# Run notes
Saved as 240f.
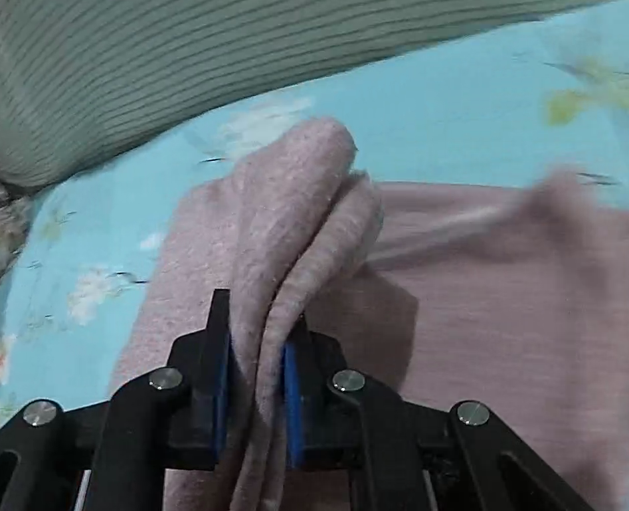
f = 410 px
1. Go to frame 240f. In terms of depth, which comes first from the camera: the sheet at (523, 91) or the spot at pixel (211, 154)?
The sheet at (523, 91)
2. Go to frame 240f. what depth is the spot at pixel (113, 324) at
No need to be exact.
13 inches
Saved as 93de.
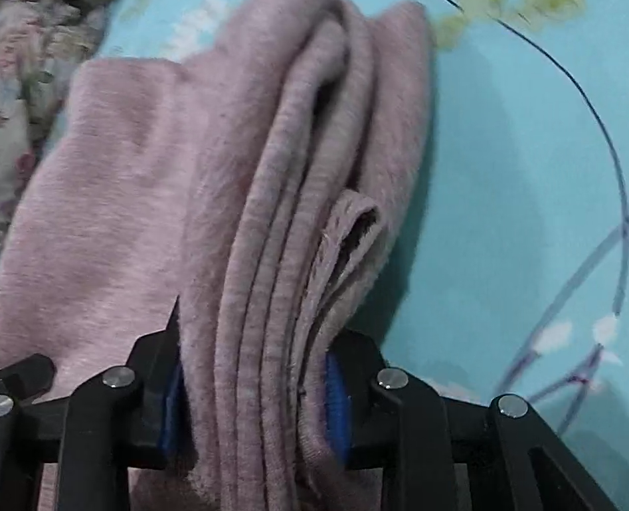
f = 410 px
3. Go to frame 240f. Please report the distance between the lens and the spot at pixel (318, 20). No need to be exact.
11 inches
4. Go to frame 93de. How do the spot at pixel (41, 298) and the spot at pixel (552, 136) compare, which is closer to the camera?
The spot at pixel (552, 136)
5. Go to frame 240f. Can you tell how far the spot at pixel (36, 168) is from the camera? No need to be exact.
21 inches
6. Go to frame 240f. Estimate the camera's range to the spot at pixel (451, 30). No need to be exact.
11 inches
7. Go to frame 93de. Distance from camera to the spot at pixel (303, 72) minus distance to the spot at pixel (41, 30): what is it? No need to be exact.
-14 inches
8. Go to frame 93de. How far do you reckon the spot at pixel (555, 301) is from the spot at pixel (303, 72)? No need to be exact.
4 inches
